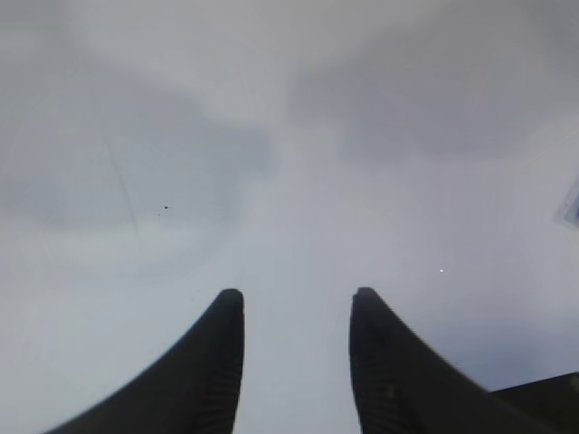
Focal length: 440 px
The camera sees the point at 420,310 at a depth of 9.0 in.
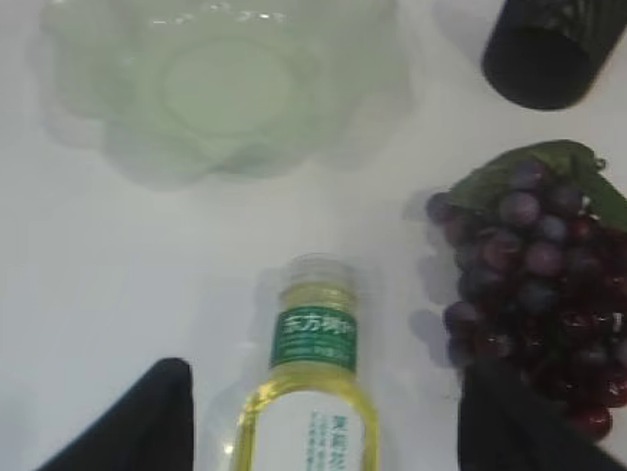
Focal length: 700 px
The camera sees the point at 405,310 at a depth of 15.1 in.
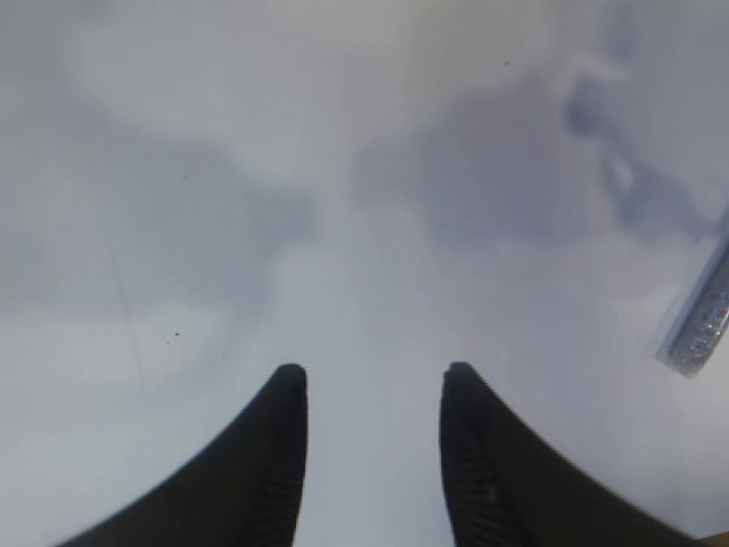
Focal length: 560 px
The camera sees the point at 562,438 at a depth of 9.4 in.
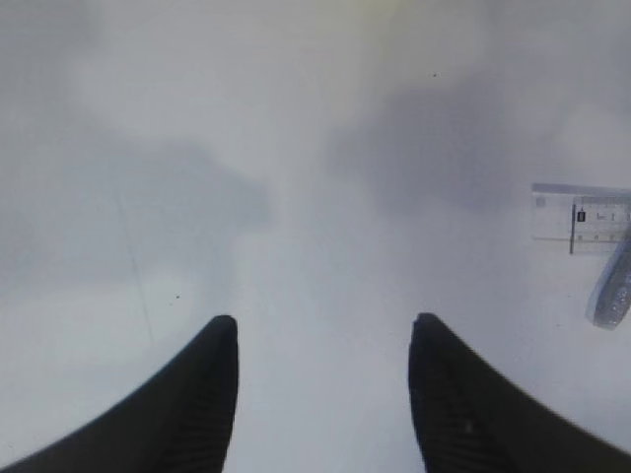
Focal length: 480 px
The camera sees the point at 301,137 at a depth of 9.6 in.
